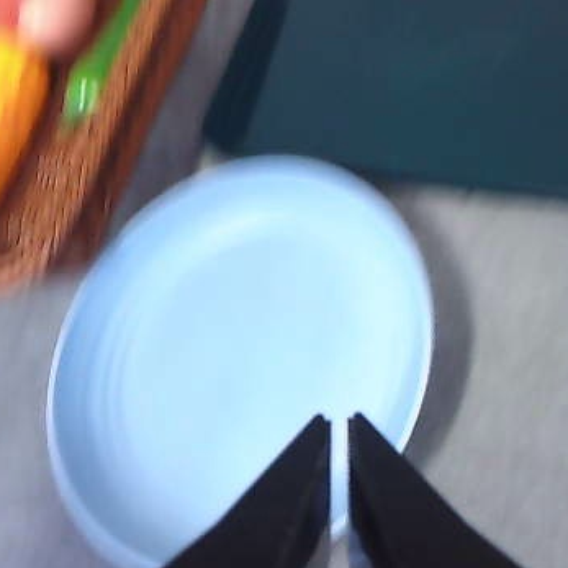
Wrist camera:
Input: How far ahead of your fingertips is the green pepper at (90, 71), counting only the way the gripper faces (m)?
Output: 0.338 meters
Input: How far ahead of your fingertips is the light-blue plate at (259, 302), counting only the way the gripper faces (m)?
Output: 0.237 meters
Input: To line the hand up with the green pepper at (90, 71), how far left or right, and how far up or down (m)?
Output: left: 0.143 meters, up: 0.018 meters
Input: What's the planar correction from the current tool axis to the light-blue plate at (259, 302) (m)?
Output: left: 0.039 meters, down: 0.084 meters
